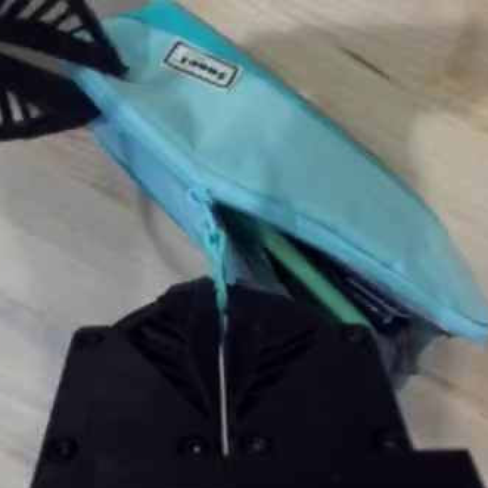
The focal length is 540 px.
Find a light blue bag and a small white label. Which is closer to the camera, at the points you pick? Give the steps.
Light blue bag: pixel (220, 140), depth ≈ 22.4 cm
Small white label: pixel (187, 58), depth ≈ 24.7 cm
Depths: 22.4 < 24.7
Closer: light blue bag
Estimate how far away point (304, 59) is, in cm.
28.4
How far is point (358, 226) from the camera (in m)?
0.223
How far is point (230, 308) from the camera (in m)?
0.178
